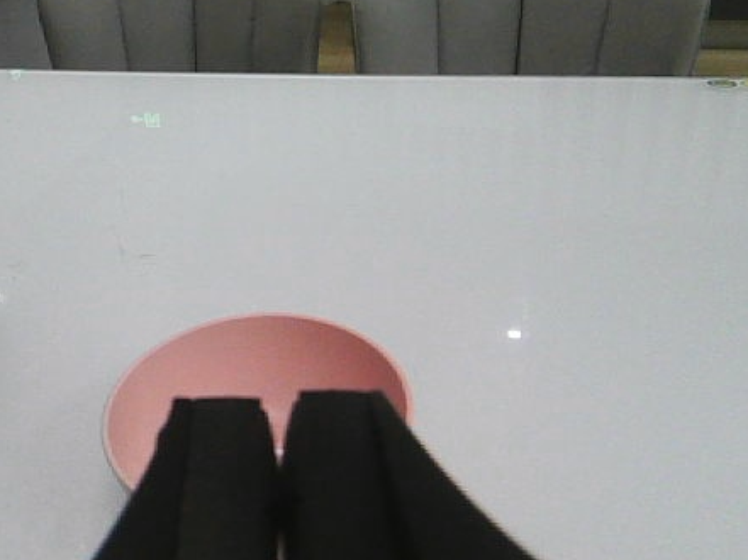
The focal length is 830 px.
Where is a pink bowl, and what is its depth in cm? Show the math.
Pixel: (270, 358)
Opposite edges: (104, 420), (387, 355)
Span in the image = √((387 - 104)² + (420 - 355)²) = 290 px
Actual span ≈ 13.6 cm
Distance from the camera = focal length × actual span / span in the image = 830 × 13.6 / 290 = 38.9 cm
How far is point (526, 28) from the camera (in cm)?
124.0
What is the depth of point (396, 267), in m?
0.568
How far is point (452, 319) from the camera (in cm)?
51.2
